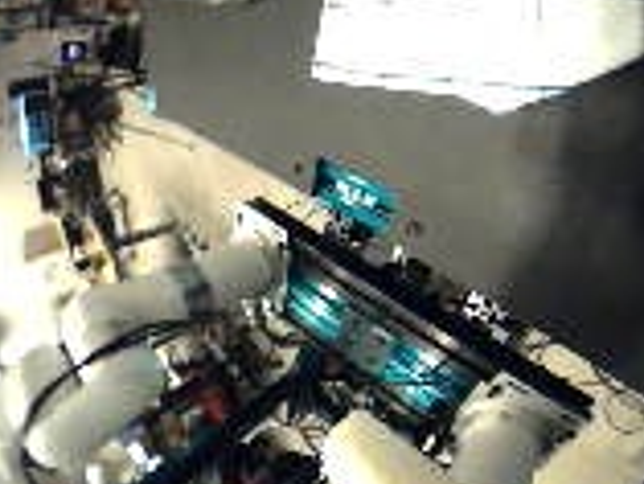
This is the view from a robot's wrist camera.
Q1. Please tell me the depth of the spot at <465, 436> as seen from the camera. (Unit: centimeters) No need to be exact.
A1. 31 centimeters.

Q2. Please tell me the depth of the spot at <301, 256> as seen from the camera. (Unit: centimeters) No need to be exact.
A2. 47 centimeters.

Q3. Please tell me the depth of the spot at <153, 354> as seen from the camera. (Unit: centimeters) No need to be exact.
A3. 32 centimeters.

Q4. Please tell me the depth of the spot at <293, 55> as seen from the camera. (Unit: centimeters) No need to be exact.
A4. 28 centimeters.

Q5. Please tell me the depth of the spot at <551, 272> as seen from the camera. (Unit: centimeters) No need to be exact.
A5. 18 centimeters.

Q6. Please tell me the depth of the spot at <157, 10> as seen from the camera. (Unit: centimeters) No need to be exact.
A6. 47 centimeters.

